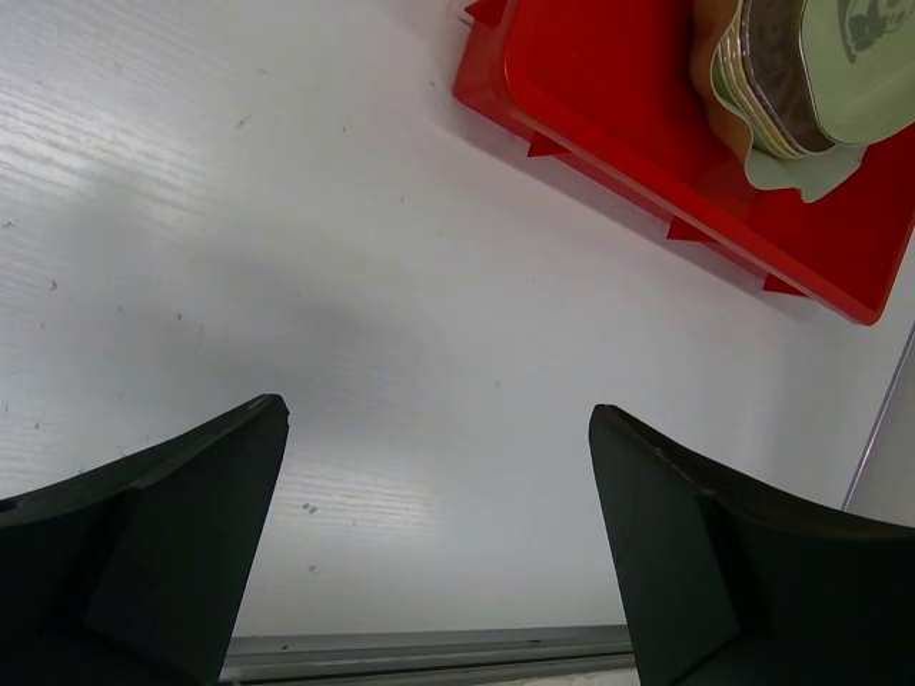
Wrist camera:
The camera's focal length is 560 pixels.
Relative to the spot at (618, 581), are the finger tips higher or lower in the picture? Higher.
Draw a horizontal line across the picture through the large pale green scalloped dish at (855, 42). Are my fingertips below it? Yes.
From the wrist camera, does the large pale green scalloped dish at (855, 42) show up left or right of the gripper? Right.
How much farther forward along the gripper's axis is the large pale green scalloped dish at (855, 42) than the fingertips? 30.2 cm.
